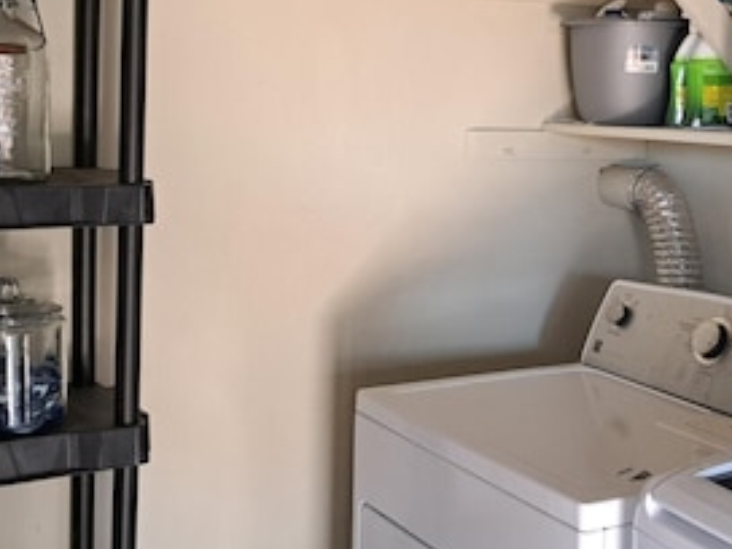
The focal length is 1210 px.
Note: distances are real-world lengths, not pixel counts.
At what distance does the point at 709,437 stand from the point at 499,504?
15.1 inches

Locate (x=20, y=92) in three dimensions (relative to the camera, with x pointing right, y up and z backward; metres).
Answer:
(-0.51, 0.27, -1.87)

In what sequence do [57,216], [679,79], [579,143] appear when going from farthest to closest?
[579,143]
[679,79]
[57,216]

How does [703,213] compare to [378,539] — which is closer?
[378,539]

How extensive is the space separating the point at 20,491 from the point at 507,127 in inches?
45.0

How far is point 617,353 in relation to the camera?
220 cm

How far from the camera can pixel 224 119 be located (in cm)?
222

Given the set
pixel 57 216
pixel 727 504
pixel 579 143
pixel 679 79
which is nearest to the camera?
pixel 727 504

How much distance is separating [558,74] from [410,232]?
0.47 m

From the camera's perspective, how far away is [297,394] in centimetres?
237

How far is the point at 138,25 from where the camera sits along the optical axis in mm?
1764

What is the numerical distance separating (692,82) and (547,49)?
43 centimetres

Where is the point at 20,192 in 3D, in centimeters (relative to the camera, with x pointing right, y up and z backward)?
(-46, 11, -169)

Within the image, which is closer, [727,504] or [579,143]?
[727,504]

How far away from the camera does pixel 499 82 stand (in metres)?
2.45

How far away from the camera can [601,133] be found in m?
2.29

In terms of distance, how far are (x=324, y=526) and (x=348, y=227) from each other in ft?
1.93

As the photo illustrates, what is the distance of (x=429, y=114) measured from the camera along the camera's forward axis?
2.40 meters

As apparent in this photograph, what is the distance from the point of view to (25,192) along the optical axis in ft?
5.56

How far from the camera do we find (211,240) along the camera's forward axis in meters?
2.24

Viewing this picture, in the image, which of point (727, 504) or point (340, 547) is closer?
point (727, 504)

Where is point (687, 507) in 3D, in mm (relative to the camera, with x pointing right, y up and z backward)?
(371, -268, -1383)

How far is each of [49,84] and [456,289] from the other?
888mm
